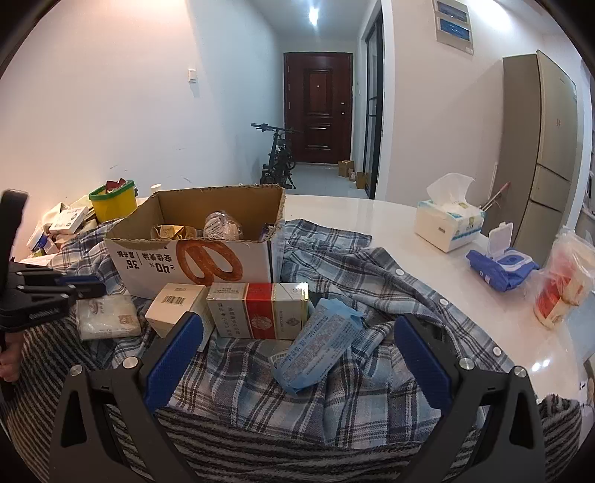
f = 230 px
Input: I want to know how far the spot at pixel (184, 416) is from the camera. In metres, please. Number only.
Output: 0.12
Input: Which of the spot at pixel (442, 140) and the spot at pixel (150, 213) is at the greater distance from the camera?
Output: spot at pixel (442, 140)
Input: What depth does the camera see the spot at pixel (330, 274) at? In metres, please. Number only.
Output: 0.29
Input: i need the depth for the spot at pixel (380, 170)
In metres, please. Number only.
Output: 1.64
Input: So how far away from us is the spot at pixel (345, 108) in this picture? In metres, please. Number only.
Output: 3.40
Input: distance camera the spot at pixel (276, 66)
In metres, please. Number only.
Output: 2.71
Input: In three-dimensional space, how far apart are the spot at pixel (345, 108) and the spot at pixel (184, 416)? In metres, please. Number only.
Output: 4.27
